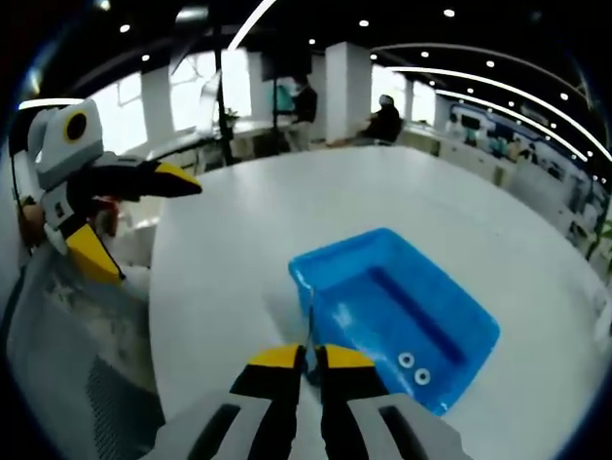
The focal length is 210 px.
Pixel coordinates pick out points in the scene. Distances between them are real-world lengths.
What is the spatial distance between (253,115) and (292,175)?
356.2 cm

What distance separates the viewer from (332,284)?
213 mm

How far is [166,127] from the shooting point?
105.31 inches

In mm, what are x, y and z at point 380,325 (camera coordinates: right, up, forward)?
(72, -91, 172)

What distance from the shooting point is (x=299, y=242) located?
11.36 inches

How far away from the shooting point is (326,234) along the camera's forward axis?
11.95 inches

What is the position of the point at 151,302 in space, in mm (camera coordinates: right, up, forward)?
(-192, -85, 190)

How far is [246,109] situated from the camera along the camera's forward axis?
3.207m

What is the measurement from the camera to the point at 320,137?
12.787ft

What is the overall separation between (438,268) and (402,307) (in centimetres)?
5.7

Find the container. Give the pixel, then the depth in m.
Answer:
(394, 318), 0.178 m

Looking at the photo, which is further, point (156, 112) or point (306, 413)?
point (156, 112)

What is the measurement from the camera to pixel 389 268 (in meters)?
0.219

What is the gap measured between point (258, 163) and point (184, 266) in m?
0.481

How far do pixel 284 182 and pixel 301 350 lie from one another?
0.430 metres

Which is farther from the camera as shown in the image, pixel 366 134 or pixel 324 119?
pixel 324 119

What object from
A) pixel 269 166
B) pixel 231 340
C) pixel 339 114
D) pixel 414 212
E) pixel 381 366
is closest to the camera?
pixel 381 366

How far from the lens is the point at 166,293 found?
204 mm
